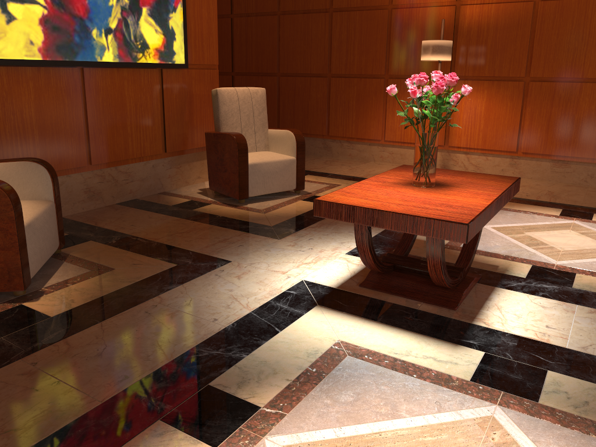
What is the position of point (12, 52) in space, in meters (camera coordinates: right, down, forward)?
(-1.88, -0.99, 3.40)

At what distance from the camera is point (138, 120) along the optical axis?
4437 millimetres

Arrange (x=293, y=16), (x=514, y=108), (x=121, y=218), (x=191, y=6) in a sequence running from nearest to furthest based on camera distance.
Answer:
(x=121, y=218), (x=191, y=6), (x=514, y=108), (x=293, y=16)

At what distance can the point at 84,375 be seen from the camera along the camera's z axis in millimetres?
1937

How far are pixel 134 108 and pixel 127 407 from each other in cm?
313

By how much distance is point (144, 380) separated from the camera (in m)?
1.91

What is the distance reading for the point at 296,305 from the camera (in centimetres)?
253

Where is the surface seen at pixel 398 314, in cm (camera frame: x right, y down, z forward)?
(48, 53, 246)

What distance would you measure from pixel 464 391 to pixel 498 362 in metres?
0.28

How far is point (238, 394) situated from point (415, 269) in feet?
4.33

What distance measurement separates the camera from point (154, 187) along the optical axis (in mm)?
4752

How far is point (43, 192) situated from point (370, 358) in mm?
2150

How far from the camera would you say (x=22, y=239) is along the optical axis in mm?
2542

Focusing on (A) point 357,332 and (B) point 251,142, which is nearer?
(A) point 357,332

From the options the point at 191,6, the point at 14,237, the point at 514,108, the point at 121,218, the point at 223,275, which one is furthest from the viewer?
the point at 514,108

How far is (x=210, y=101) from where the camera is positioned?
5173 mm

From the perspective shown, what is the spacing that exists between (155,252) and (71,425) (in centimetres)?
164

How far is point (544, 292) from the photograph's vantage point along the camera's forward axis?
108 inches

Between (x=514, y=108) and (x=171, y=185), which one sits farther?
(x=514, y=108)

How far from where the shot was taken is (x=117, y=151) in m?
4.30

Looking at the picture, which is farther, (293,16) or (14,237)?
(293,16)

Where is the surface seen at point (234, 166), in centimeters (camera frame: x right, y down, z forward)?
(-54, -31, 438)

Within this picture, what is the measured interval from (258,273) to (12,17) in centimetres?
234
